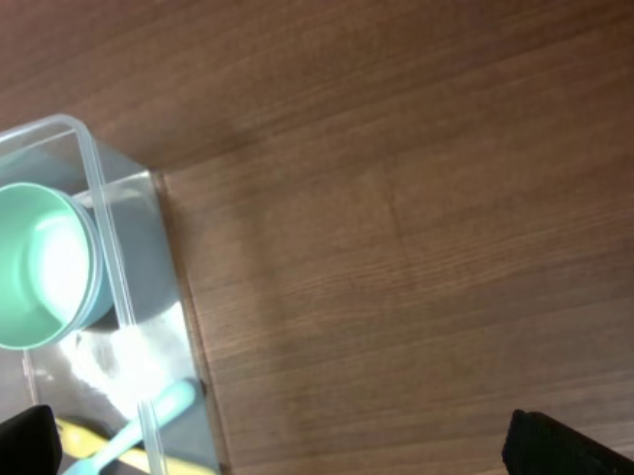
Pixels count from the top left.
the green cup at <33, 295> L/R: left
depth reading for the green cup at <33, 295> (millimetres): 379
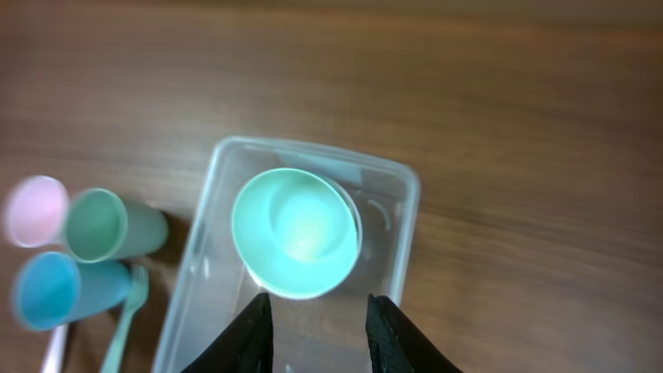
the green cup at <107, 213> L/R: left
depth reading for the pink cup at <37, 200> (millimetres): 367
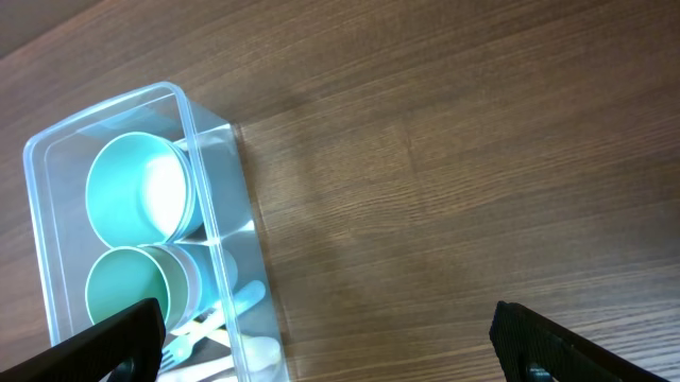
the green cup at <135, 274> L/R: left
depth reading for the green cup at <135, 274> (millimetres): 287
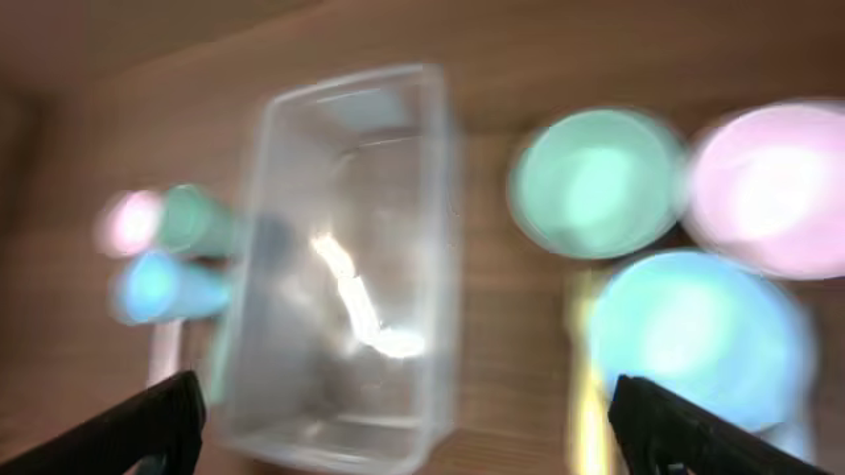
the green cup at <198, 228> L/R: left
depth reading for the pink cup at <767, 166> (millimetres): 324
